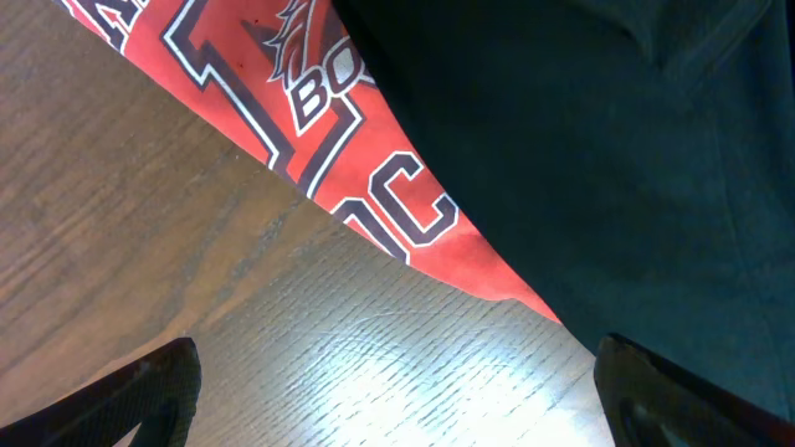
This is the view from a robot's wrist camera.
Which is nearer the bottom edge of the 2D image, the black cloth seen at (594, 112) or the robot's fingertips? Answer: The robot's fingertips
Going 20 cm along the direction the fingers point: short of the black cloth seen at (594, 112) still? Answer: Nope
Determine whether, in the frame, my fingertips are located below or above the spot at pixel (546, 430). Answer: Above
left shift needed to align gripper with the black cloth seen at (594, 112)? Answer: Nope
